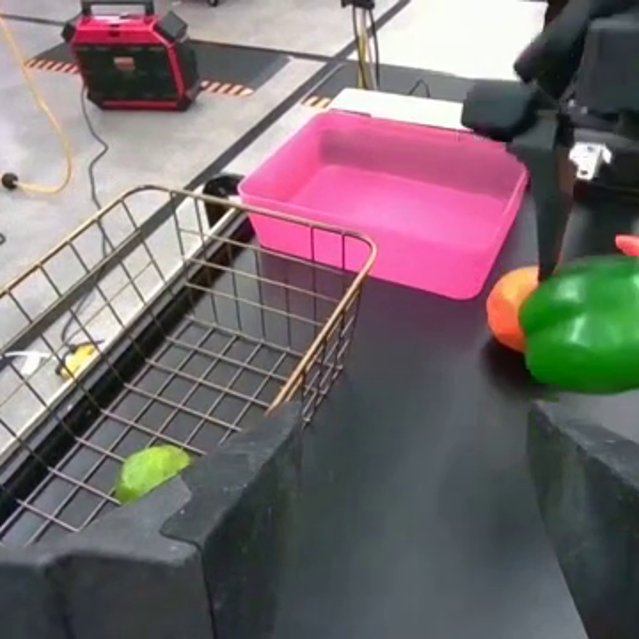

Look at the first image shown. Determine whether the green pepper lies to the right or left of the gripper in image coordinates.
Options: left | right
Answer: right
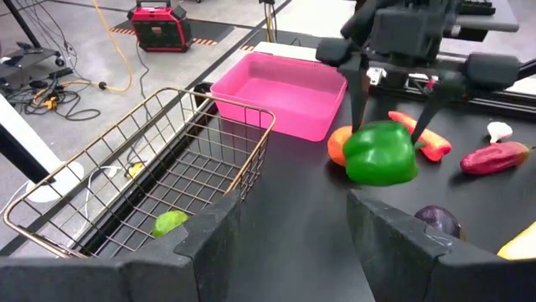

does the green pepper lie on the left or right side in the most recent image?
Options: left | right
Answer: right
